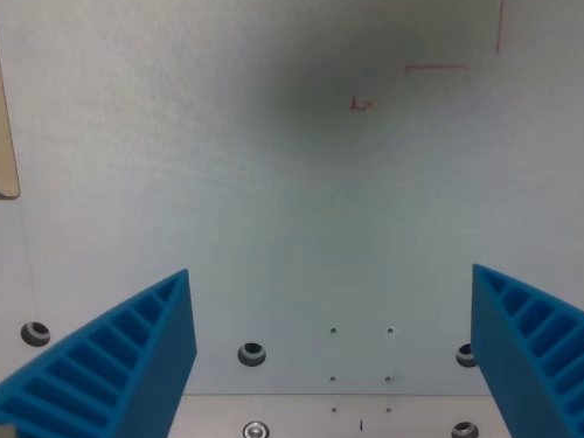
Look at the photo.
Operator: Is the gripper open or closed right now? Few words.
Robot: Open, jaws wide apart
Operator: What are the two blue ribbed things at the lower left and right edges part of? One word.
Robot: Gripper
Operator: I'm wondering how far the pale grey metal tabletop at [298, 180] is from the spot at [537, 153]. No need to be exact.
Robot: 14 centimeters
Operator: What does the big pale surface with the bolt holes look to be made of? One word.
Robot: Metal
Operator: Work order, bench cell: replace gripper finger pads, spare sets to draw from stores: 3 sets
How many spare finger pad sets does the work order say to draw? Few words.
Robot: 3 sets
Operator: Tell me the distance from the viewpoint to the pale grey metal tabletop at [298, 180]. No need to be exact.
Robot: 42 centimeters
